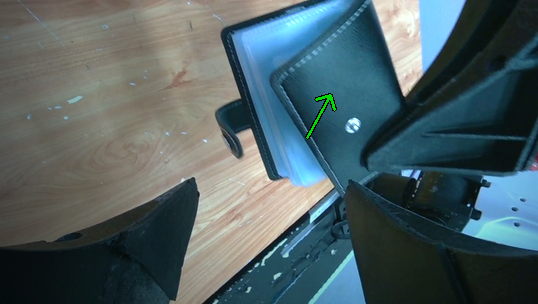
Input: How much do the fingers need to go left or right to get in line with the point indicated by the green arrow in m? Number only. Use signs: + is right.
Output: 0.028
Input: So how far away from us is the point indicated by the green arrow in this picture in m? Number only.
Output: 0.131
